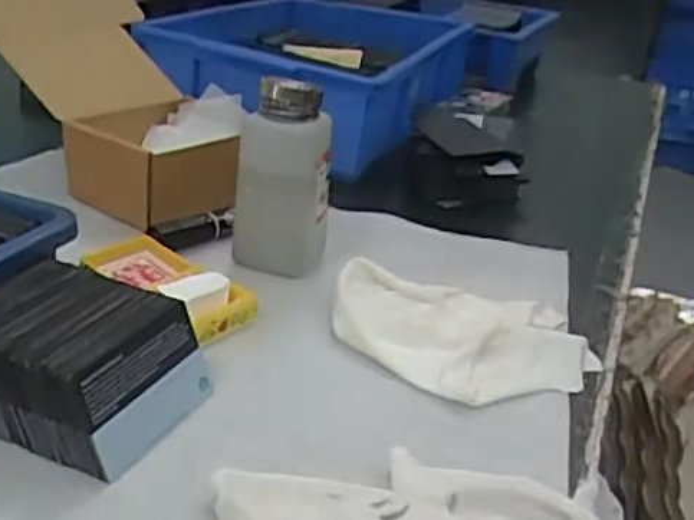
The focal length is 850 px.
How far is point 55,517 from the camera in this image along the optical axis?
348 millimetres

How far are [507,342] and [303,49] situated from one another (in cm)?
53.2

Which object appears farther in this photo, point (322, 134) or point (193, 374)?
point (322, 134)

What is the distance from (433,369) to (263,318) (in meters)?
0.11

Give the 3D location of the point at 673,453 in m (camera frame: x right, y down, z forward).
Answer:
(0.423, 0.251, 1.123)

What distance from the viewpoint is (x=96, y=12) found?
72.3 centimetres

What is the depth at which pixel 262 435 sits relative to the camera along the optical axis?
42.5 centimetres

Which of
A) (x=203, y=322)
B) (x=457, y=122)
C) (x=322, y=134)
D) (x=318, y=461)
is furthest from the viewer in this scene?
(x=457, y=122)

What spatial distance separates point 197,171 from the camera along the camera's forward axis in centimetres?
58.3

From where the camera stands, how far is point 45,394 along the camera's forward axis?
1.205ft

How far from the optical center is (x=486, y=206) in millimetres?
719

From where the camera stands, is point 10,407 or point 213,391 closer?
point 10,407

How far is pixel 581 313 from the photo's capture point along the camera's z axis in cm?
54.7

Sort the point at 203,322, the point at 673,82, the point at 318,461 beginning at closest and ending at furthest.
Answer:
1. the point at 318,461
2. the point at 203,322
3. the point at 673,82

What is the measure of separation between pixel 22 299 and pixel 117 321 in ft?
0.17

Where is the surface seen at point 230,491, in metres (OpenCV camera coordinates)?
(-0.050, 0.099, 0.359)

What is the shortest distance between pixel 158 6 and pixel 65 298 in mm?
592

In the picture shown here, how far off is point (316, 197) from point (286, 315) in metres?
0.08

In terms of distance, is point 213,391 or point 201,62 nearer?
point 213,391

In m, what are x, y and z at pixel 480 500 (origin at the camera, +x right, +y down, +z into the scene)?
(0.059, 0.107, 0.379)

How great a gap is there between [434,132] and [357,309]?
23.2 cm

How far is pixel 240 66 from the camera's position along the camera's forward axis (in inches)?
27.55

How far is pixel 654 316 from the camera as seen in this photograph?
124.3 cm
